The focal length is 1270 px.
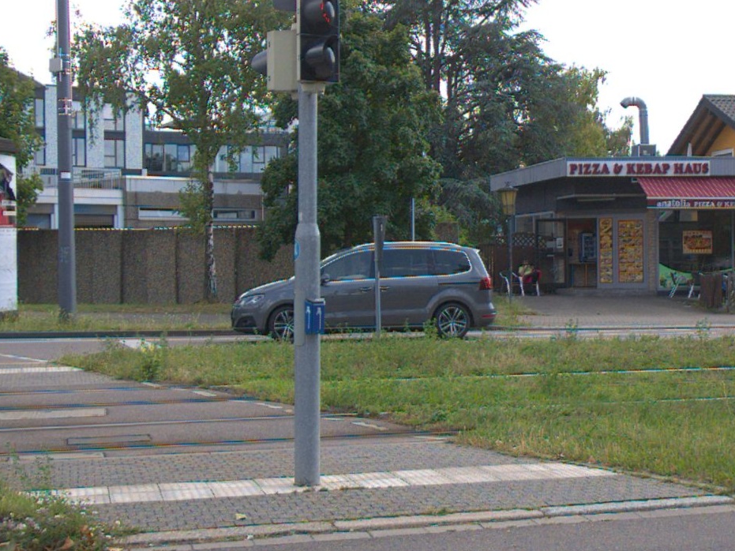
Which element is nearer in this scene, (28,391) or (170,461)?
(170,461)

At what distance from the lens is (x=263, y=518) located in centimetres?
707

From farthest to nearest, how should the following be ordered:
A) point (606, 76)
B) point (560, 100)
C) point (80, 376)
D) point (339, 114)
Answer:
point (606, 76)
point (560, 100)
point (339, 114)
point (80, 376)

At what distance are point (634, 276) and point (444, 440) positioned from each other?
97.4 ft

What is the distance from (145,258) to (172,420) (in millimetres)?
30361

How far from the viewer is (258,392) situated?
46.4 feet

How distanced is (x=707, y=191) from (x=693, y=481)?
29665mm

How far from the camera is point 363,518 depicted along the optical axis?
7.05 metres

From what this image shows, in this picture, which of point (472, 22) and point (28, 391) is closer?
point (28, 391)

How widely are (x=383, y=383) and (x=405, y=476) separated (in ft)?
15.7

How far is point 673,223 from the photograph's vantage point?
152 feet

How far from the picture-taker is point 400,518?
7208 mm

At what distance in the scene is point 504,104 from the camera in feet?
208

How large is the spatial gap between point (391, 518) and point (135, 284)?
3537 centimetres

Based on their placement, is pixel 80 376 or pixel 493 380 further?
pixel 80 376

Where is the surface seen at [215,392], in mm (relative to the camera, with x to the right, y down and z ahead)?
(-1637, 1203, 13940)

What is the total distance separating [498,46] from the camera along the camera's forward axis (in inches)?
2440

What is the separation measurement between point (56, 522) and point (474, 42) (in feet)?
188

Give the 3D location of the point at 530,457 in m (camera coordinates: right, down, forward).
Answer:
(1.15, 1.23, 8.96)

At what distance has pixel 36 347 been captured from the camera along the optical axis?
21822 millimetres

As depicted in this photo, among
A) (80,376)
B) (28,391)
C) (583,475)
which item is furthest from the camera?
(80,376)

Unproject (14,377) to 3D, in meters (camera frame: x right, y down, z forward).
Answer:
(-4.28, 1.19, 15.93)

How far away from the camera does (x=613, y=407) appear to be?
11592 millimetres
